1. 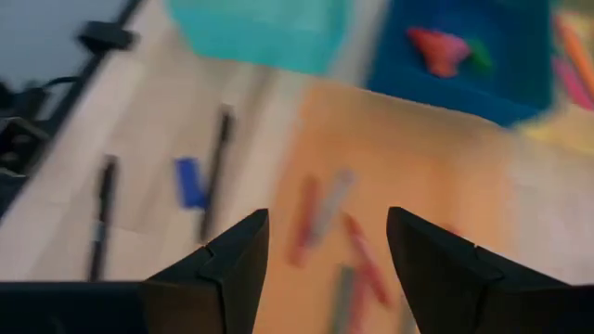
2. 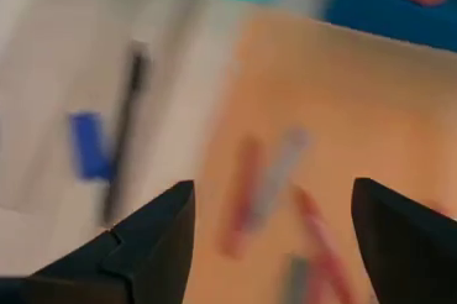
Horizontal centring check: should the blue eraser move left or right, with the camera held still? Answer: right
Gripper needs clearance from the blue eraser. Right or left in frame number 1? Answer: right
